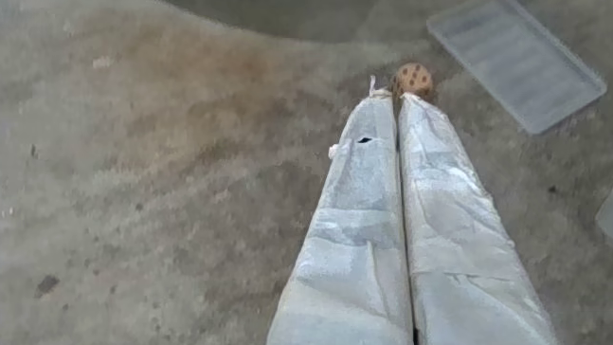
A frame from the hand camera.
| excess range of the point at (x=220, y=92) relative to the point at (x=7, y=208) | 5.1 inches |
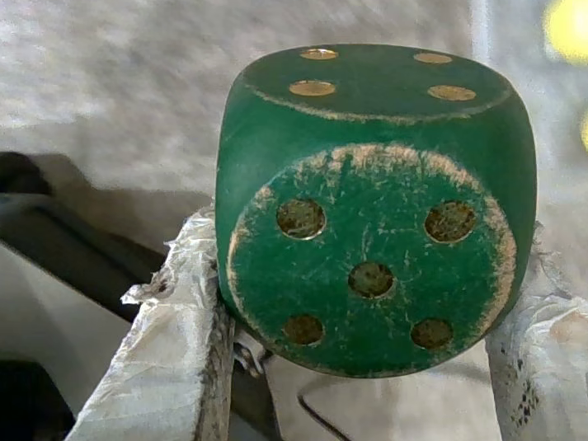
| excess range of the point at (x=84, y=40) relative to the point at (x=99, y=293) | 7.5 inches |
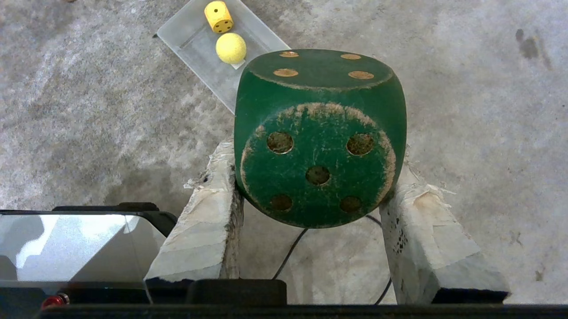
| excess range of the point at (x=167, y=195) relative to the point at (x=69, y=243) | 10.2 inches |
